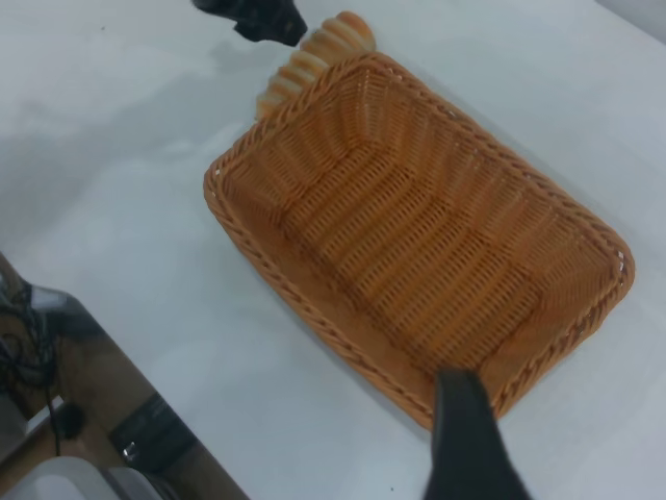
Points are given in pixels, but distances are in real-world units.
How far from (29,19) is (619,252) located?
653 mm

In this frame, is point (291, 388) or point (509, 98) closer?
point (291, 388)

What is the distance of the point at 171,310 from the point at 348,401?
0.178 metres

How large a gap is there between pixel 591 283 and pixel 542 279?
0.199 feet

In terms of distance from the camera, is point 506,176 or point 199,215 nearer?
point 506,176

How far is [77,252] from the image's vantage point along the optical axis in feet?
1.964

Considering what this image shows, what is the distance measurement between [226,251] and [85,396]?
94.9cm

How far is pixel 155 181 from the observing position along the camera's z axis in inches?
24.36

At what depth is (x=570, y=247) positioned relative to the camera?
48.6 cm

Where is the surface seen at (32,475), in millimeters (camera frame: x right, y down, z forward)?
(-386, 289, 835)

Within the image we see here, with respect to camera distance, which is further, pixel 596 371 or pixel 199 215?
pixel 199 215

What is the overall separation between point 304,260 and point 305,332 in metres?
0.063

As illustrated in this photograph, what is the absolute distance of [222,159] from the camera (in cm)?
50.7

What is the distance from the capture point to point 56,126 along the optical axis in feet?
2.146

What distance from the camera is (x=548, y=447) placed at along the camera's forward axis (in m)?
0.498

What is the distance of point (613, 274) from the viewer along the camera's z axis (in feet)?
1.475

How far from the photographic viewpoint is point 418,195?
0.576 meters

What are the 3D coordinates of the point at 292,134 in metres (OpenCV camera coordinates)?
(-0.030, -0.102, 0.537)

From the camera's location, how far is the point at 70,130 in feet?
2.133

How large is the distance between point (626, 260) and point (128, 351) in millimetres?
409

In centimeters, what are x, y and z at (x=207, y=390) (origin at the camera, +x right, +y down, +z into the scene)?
(-10.2, 11.5, 53.9)
